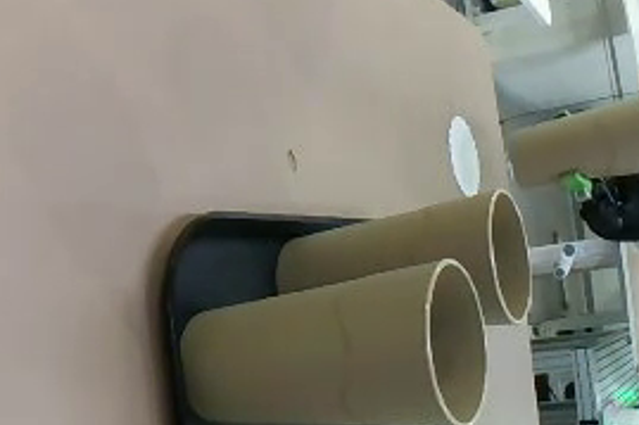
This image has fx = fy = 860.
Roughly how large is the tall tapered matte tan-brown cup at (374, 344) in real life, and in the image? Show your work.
Physical span ≈ 16.9 cm
Edge pixels: (181, 344), (483, 344)
Span in pixels = 483 - 181 = 302 px
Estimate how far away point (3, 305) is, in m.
0.369
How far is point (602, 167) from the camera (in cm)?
93.8
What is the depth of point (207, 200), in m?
0.525
